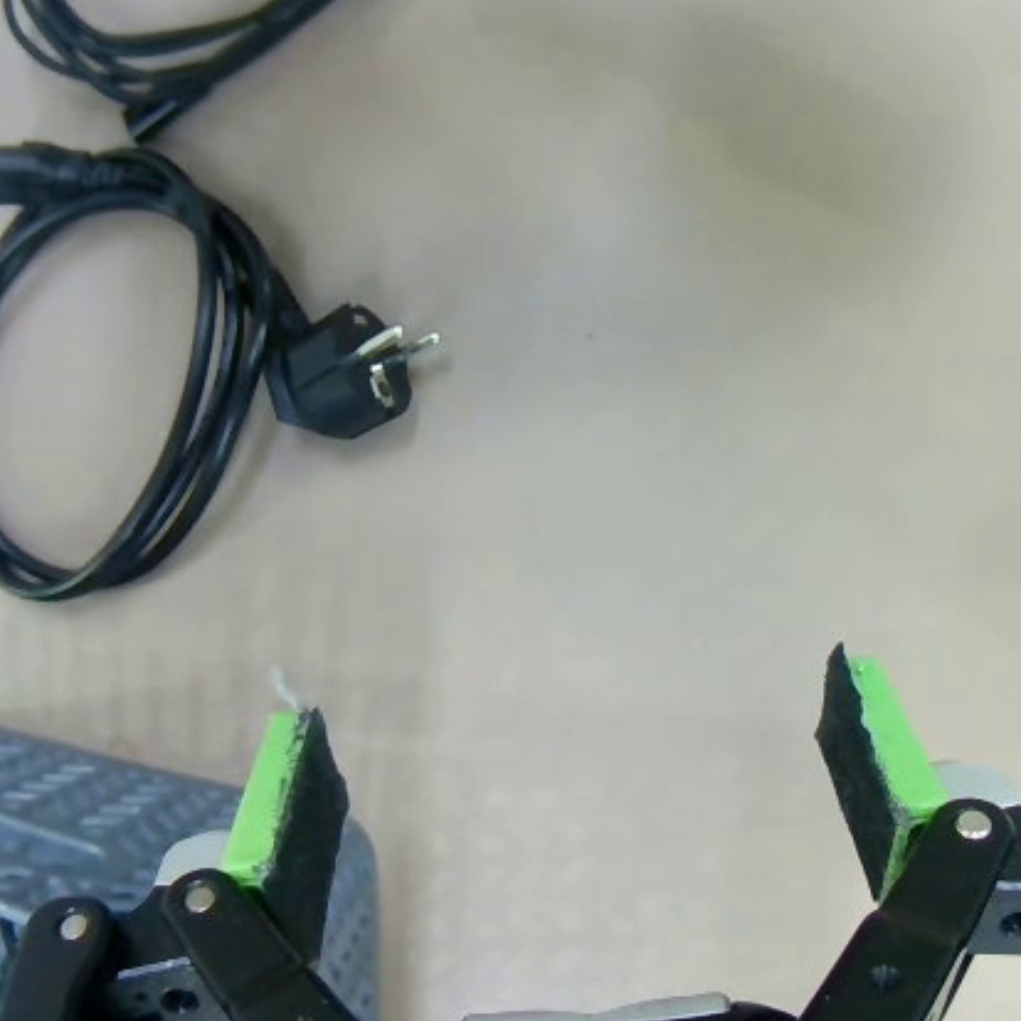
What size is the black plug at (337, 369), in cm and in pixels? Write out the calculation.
Real size: about 4.3 cm
Endpoints: (281, 347), (410, 398)
Size in the image = sqrt((410 - 281)^2 + (398 - 347)^2) = 139 px
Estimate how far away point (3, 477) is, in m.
0.288
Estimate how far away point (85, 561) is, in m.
0.287
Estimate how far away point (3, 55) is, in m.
0.284
